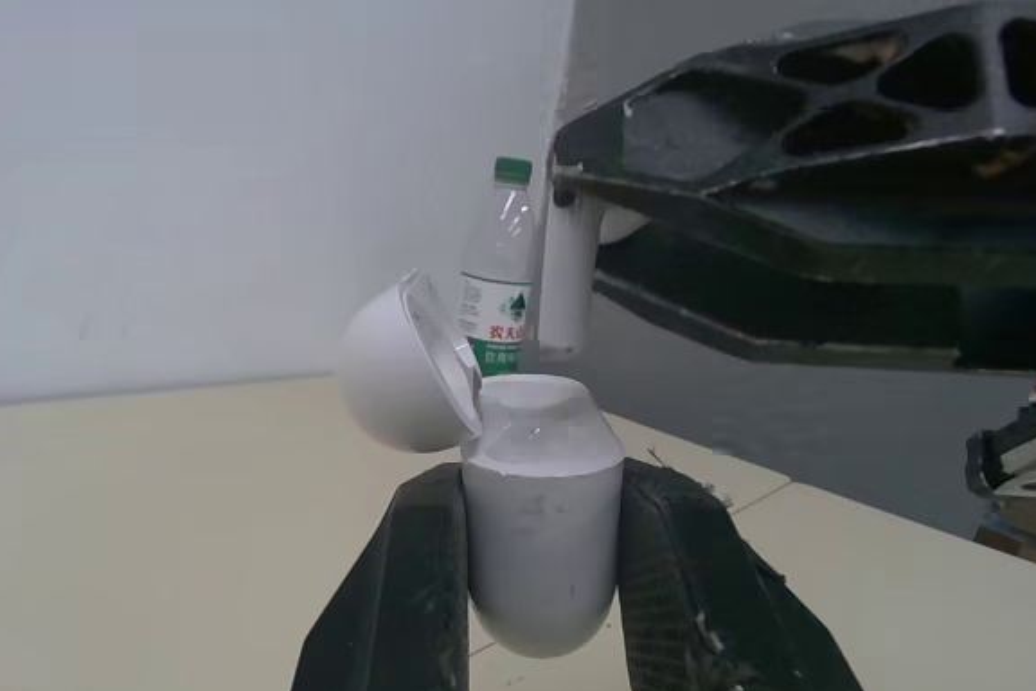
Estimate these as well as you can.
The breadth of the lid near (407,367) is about 0.017 m.
